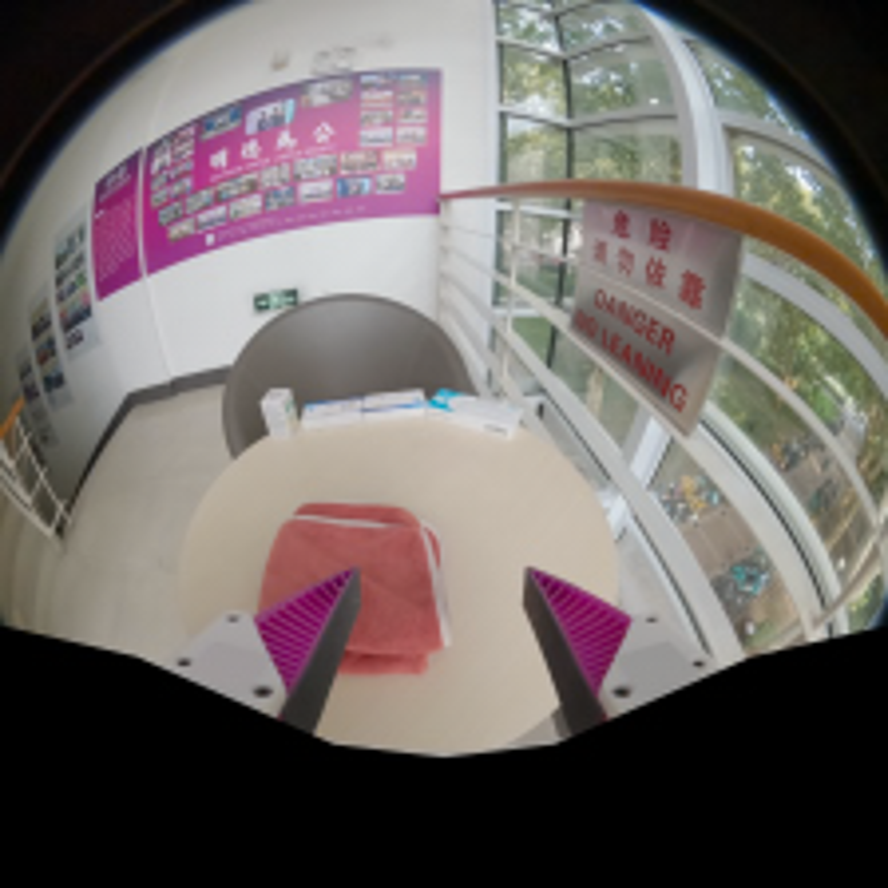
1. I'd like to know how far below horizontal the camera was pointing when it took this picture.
39 degrees
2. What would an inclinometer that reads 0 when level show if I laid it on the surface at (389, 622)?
24 degrees
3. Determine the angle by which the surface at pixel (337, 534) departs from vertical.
84 degrees
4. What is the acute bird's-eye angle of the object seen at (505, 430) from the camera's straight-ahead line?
70 degrees
